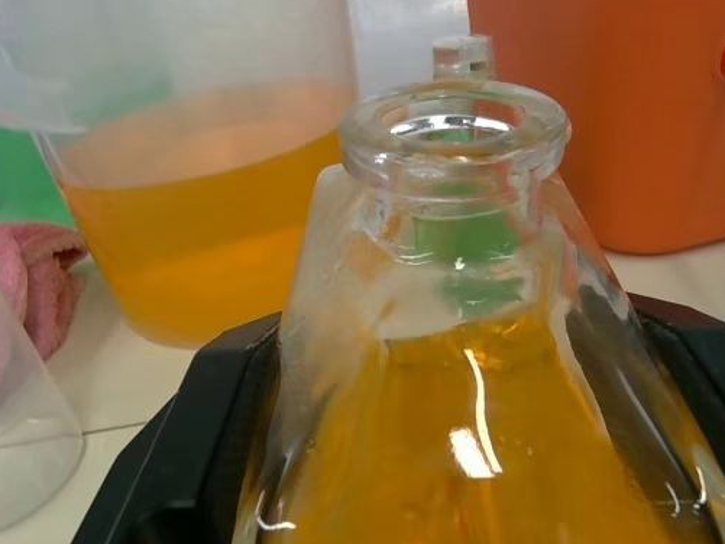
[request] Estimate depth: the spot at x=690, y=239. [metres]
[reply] Approximately 0.302 m
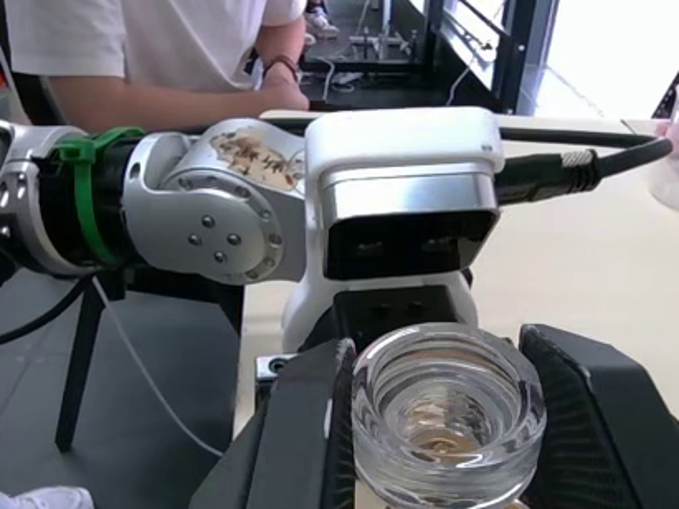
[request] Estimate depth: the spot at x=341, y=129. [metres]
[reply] Approximately 0.154 m
